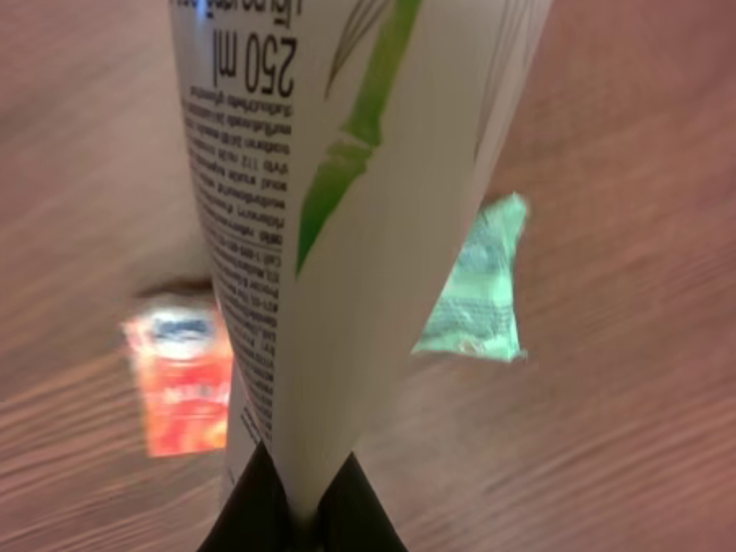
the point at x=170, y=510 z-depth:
28.3 cm
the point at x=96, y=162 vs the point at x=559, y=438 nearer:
the point at x=96, y=162
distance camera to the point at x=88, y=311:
24.1 cm
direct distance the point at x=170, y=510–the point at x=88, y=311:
12.3 cm
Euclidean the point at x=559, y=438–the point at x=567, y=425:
0.9 cm
